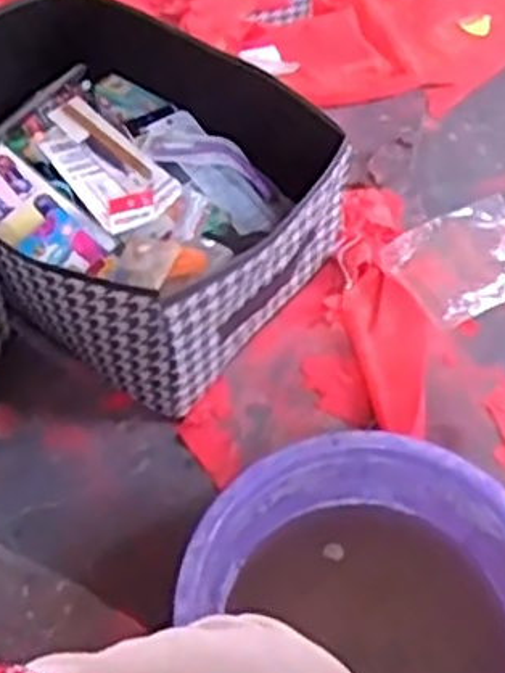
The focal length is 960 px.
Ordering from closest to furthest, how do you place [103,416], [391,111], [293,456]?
[293,456] < [103,416] < [391,111]

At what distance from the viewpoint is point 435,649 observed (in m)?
0.823

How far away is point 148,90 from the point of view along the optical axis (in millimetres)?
1110

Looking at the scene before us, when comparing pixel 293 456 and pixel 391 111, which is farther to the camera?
pixel 391 111

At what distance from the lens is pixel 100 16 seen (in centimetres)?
104.7

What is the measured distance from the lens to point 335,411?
3.273ft

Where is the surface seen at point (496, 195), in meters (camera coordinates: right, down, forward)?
(0.285, -0.163, 1.098)

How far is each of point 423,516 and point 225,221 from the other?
1.230ft

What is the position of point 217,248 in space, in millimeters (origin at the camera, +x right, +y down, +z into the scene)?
(-37, -95, 1031)

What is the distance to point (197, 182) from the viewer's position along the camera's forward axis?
103.8 cm

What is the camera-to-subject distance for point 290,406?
3.233 feet

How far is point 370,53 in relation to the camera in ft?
4.154

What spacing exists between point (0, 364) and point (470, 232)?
0.531 meters

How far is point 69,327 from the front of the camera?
3.045 feet

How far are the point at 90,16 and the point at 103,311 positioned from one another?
0.392m

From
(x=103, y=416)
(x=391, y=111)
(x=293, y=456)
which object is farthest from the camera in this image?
(x=391, y=111)

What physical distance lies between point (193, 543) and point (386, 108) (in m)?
0.691

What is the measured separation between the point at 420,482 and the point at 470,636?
4.92 inches

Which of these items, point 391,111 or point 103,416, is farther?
point 391,111

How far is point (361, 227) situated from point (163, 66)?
11.48 inches

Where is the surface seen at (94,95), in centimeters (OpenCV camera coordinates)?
(-19.1, -28.8, 113.5)

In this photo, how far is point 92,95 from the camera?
3.728ft
